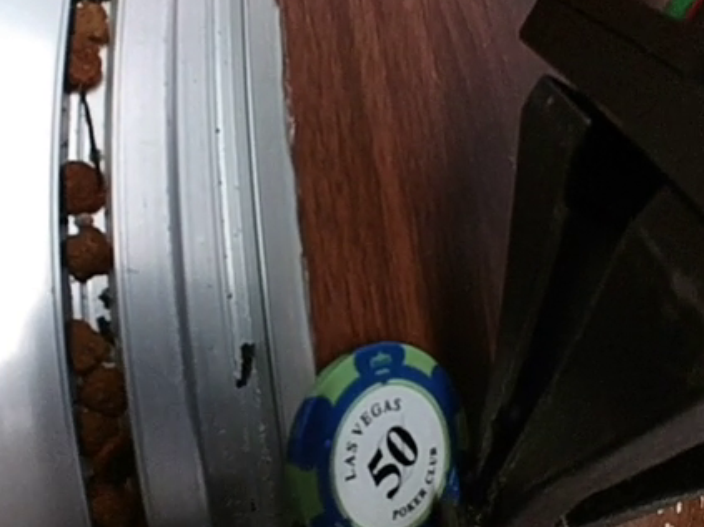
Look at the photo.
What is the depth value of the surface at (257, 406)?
~89 mm

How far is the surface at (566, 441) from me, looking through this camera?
~62 mm

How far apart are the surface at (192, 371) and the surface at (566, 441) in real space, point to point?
~55 mm

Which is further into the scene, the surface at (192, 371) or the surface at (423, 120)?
The surface at (423, 120)

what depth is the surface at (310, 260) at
~96 mm

